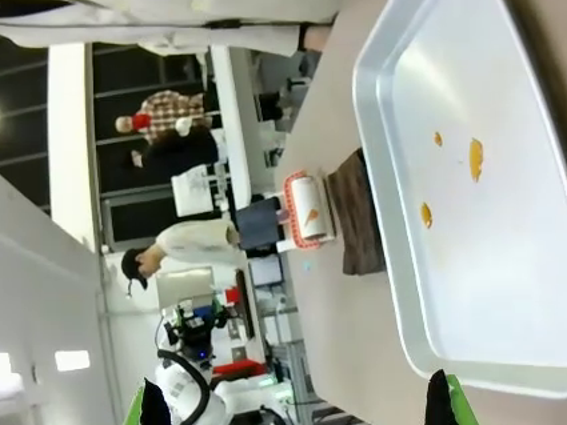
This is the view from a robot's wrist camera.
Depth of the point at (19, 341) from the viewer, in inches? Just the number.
127
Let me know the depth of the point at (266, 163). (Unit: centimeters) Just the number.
229
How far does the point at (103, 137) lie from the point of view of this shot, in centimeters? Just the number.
588
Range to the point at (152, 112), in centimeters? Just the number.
459
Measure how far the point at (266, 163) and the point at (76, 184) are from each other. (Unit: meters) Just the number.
4.15
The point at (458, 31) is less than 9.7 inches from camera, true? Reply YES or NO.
NO
